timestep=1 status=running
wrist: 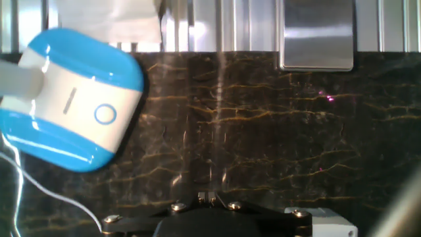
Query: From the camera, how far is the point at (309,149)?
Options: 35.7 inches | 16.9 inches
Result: 16.9 inches
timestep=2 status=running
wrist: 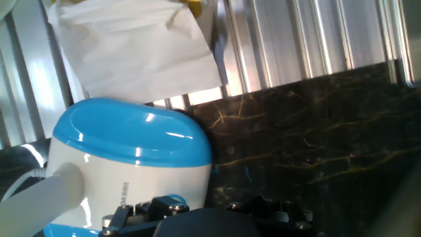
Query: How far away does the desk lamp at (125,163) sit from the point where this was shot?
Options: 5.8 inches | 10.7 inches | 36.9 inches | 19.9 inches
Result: 10.7 inches
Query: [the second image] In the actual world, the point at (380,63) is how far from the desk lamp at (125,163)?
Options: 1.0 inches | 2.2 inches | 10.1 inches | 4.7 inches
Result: 10.1 inches
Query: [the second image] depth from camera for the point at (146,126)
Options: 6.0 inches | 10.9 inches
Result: 10.9 inches
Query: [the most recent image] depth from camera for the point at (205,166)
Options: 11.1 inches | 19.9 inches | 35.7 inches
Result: 11.1 inches
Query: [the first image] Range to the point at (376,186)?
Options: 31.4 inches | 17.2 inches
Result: 17.2 inches
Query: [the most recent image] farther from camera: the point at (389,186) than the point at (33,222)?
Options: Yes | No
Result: Yes
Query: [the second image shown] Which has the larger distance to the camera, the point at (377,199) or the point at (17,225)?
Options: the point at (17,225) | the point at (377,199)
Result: the point at (377,199)
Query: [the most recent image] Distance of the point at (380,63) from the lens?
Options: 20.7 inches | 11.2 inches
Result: 11.2 inches
